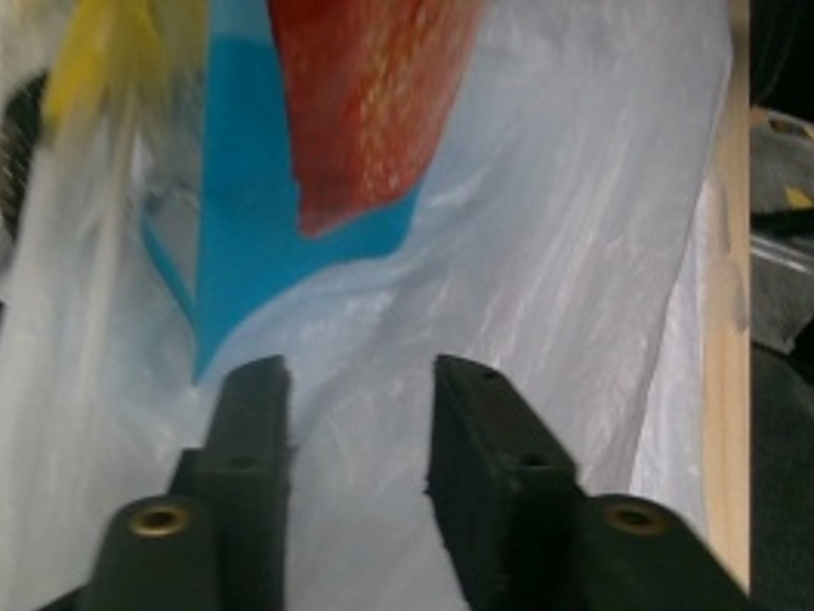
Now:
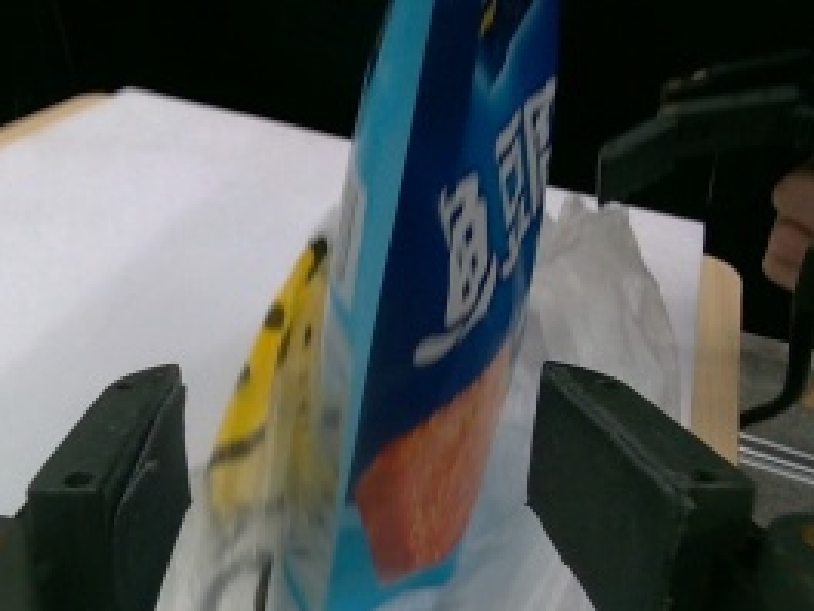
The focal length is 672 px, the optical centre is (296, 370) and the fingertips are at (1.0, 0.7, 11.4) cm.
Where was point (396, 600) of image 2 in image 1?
[320, 276]
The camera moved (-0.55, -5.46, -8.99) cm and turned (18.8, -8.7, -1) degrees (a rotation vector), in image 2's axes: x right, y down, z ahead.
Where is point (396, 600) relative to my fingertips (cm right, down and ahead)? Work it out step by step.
In image 1: (320, 276)
Lens distortion: small
With the camera's turn undone = (320, 276) rotated by (-18.8, 8.7, 1) degrees = (425, 501)
Parallax in y = 501 − 600 = -99 px
Pixels from centre = 501 − 370 = 131 px
Depth = (focal length × move down − pixels from centre × move ahead) ÷ parallax = (672 × (-5.46) − 131 × (-8.99)) ÷ (-99) = (-3669.12 − (-1177.69)) ÷ (-99) = -2491.43 ÷ (-99) = 25.2 cm
Right of the camera = (x − centre x) × depth ÷ focal length = (396 − 296) × 25.2 ÷ 672 = 3.8 cm
Down from the camera = (y − centre y) × depth ÷ focal length = (600 − 370) × 25.2 ÷ 672 = 8.6 cm
From the fingertips = (right, down, depth) − fingertips = (3.8, 8.6, 25.2) − (1.0, 0.7, 11.4) = (2.8, 7.9, 13.8) cm
Between the fingers? no
